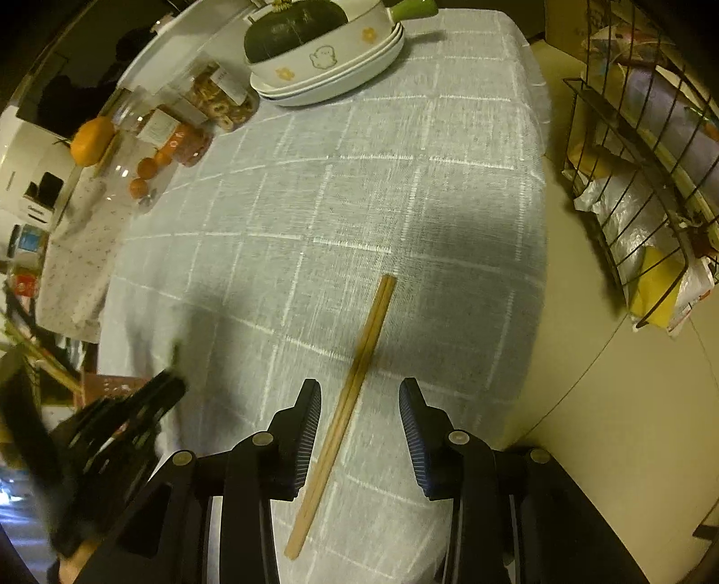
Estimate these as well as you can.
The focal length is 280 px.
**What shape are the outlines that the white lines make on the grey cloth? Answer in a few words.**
Squares or rectangles

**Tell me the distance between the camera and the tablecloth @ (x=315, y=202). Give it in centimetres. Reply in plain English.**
Maybe 19.4cm.

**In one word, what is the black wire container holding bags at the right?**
Basket

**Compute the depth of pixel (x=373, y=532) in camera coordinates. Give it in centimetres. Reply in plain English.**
That's 14.3cm.

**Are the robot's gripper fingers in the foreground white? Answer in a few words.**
No, they are black

